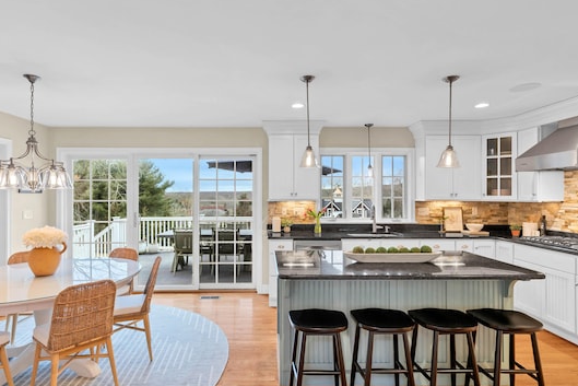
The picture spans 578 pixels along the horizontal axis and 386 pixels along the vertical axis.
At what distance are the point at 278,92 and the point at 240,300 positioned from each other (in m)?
2.78

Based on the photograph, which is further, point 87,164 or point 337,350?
point 87,164

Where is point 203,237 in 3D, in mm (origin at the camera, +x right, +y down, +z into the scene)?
(-1249, 654, 5205)

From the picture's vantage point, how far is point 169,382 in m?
2.68

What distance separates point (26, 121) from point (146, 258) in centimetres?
250

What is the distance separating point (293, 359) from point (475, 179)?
147 inches

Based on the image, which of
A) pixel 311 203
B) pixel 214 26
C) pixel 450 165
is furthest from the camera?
pixel 311 203

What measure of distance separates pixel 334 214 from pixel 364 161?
0.89 metres

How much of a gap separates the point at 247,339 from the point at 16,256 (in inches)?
96.7

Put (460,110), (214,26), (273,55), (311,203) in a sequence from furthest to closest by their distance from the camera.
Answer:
(311,203) > (460,110) > (273,55) > (214,26)

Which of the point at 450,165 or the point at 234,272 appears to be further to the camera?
the point at 234,272

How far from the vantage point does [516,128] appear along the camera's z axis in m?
4.62

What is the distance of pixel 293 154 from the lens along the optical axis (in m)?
4.87

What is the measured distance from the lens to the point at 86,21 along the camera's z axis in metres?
2.00

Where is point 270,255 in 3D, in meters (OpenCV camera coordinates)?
(-0.24, 0.80, 4.63)

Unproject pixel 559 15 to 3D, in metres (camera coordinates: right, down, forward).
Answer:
(1.50, -0.98, 2.08)

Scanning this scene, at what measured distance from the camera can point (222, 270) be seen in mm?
5253

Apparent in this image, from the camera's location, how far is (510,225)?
5.06m

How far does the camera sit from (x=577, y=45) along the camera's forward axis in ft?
8.15

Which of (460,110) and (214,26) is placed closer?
(214,26)

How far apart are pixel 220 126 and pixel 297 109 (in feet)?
4.40

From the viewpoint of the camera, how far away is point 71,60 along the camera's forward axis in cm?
256

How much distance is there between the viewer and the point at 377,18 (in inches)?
81.2
